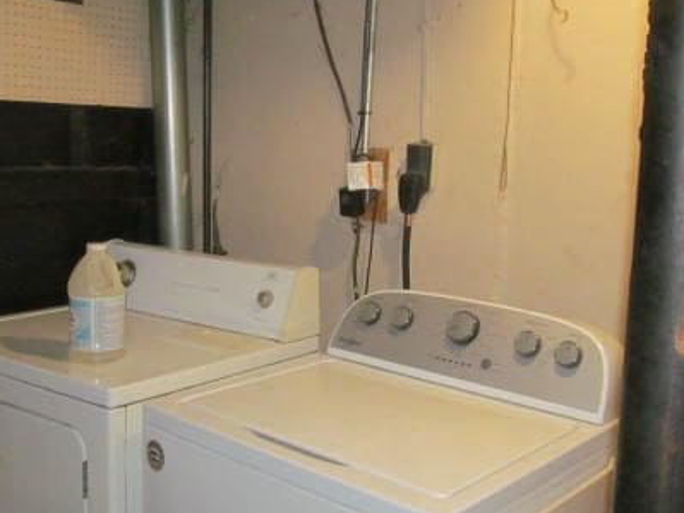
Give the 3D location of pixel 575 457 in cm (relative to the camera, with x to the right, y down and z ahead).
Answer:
(38, 33, 130)

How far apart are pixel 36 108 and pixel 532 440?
160cm

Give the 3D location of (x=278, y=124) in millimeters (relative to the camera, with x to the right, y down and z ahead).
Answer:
(-182, -378, 2268)

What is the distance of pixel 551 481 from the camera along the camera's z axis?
1.25 metres

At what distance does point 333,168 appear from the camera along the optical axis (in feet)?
7.07

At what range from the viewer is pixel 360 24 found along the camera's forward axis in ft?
6.75

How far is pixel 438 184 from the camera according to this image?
1943mm

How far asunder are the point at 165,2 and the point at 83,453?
4.66ft

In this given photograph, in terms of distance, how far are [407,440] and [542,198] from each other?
746 mm

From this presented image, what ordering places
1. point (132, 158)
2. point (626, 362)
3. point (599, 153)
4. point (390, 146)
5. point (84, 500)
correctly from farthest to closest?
point (132, 158) > point (390, 146) > point (599, 153) > point (84, 500) > point (626, 362)

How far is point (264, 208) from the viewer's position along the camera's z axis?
2.33 meters

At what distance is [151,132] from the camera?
7.94 feet

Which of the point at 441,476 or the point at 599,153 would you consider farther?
the point at 599,153

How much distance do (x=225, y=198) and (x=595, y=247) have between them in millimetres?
1159

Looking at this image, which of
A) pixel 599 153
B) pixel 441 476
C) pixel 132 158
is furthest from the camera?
pixel 132 158

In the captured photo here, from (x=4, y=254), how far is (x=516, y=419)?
1457 mm

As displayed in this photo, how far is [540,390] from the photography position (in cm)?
145

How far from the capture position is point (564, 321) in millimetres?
1477

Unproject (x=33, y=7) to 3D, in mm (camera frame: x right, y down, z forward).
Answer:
(-828, -666, 2106)

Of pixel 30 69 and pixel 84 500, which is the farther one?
pixel 30 69

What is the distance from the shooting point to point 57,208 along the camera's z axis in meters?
2.24

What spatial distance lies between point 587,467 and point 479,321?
35 cm

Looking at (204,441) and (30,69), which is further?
(30,69)
